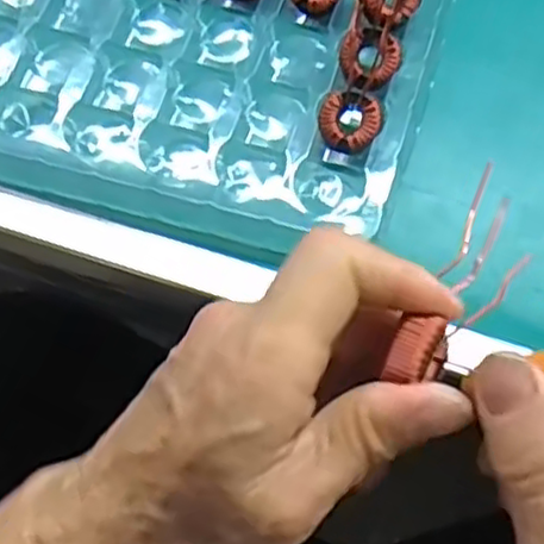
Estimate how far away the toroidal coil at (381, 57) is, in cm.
35.0
